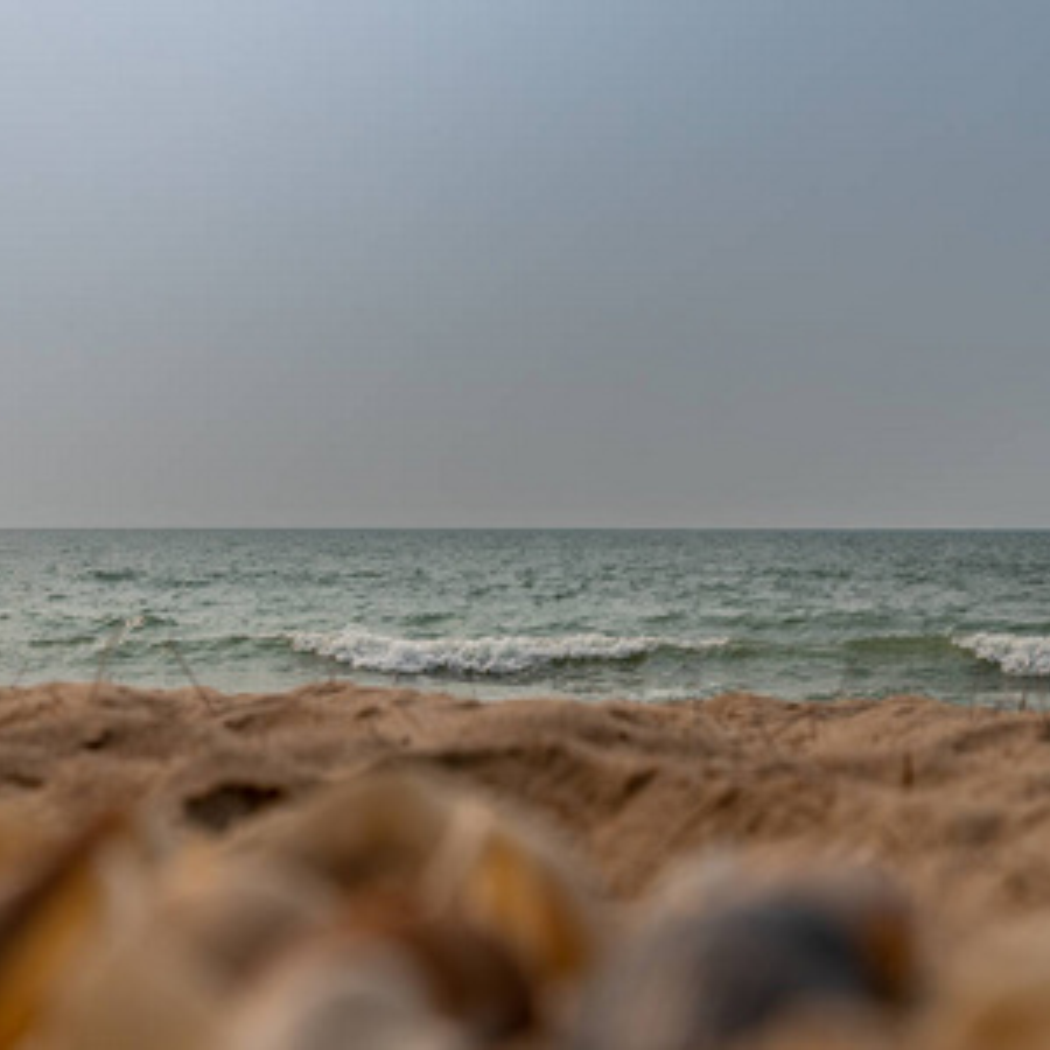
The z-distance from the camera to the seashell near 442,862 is 15.2 cm.
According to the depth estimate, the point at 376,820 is 15.8 cm from the camera.
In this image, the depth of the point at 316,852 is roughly 15.7 cm.
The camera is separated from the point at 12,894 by 13.8 cm.
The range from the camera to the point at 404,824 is 15.7 cm.
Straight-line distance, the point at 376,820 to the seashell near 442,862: 1.0 cm.
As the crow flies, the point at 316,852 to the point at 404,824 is 1.0 cm.
